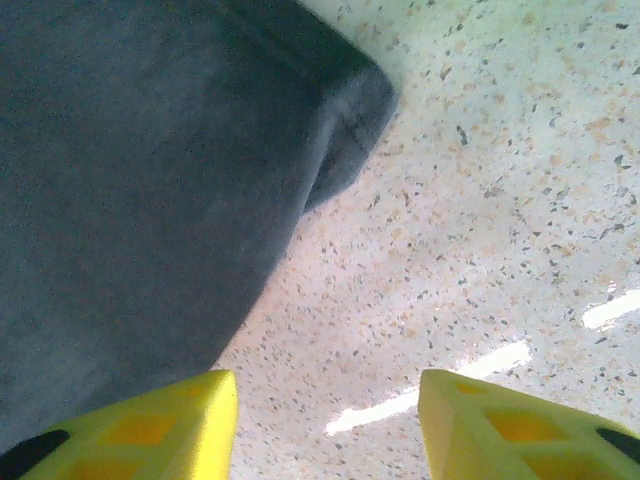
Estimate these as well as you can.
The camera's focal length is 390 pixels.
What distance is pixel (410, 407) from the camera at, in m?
0.189
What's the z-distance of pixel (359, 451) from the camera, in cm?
20.6
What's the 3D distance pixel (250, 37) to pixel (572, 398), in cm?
20.2
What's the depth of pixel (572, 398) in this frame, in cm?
16.3
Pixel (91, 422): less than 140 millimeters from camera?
yes
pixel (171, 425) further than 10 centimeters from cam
no
